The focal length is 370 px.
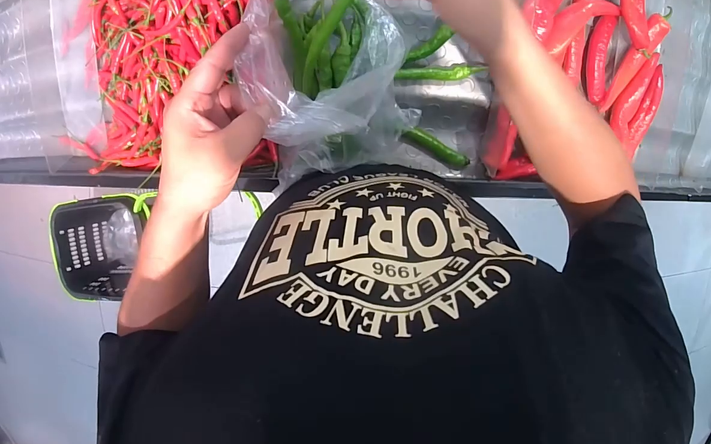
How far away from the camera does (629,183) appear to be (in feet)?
0.934

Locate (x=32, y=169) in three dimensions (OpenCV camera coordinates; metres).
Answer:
(-0.678, -0.095, 0.551)

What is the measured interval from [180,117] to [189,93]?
0.78 inches

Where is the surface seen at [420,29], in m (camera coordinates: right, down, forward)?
(0.090, -0.256, 0.444)

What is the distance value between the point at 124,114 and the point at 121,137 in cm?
4.1

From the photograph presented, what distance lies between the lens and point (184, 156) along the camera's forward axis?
0.254 m

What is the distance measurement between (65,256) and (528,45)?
1534mm

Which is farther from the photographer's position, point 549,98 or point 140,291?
point 140,291

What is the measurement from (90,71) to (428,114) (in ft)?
1.776

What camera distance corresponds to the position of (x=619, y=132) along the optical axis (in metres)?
0.461

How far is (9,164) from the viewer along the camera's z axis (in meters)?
0.556

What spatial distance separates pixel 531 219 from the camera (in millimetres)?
1419

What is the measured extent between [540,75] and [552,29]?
0.207 m

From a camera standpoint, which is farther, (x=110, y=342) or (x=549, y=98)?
(x=110, y=342)

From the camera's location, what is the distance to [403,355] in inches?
7.92

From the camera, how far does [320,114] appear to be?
31.8 cm

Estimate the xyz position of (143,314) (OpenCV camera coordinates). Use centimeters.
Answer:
(-20.7, 9.5, 31.4)

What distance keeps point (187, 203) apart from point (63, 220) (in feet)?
4.160

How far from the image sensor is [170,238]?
29.0cm

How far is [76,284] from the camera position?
3.519 feet
